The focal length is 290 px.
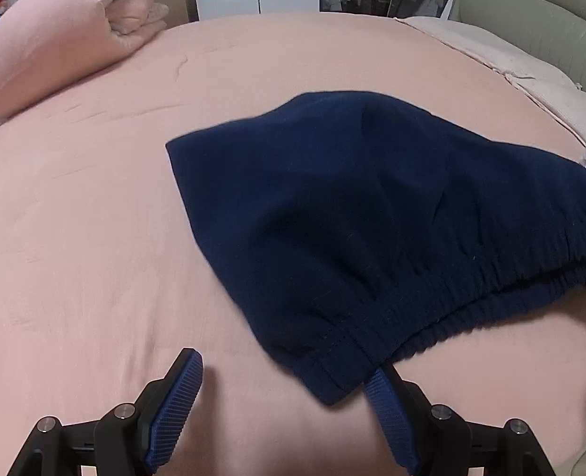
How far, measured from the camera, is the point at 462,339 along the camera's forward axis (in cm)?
11.3

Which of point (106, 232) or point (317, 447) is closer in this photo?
point (317, 447)

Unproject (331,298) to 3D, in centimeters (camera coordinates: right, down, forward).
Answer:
(1.6, 2.4, 11.3)

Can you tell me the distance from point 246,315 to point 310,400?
4.3 cm

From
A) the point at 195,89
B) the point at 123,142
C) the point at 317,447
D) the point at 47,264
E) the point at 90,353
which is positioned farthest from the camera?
the point at 195,89

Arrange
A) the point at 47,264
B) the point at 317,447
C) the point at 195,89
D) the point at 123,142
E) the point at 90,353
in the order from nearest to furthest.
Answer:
the point at 317,447
the point at 90,353
the point at 47,264
the point at 123,142
the point at 195,89

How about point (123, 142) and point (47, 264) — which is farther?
point (123, 142)

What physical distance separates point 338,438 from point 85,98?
0.532 meters

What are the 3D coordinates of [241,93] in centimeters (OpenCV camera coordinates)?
(-5.1, -15.2, 27.4)

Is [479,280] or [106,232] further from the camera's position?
[106,232]

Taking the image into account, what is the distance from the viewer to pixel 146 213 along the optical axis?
166mm

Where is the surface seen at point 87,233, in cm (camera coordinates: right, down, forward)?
(-13.5, -0.7, 15.8)

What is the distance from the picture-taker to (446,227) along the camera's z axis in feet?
0.430

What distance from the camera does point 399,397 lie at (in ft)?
0.246

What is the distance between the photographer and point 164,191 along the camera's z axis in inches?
7.00

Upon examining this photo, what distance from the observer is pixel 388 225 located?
0.412 ft

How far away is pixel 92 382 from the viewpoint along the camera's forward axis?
100 mm

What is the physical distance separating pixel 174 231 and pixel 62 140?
262 mm

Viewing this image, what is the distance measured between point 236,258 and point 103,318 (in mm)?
79

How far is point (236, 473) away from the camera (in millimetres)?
81

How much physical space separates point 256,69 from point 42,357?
14.41 inches

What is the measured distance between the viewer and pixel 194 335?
0.117 metres

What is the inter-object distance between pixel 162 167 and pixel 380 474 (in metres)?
0.224
